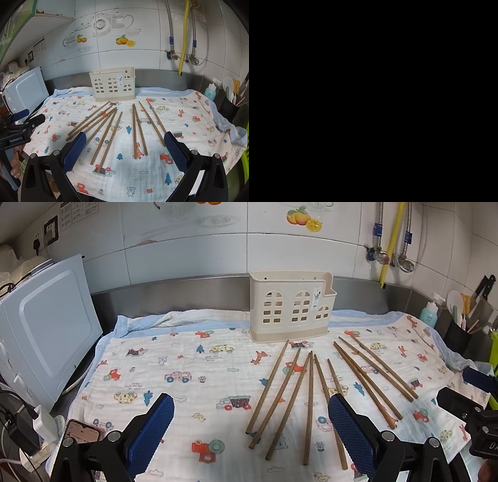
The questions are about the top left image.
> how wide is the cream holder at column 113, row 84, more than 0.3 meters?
No
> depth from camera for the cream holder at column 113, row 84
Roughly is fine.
40 centimeters or so.
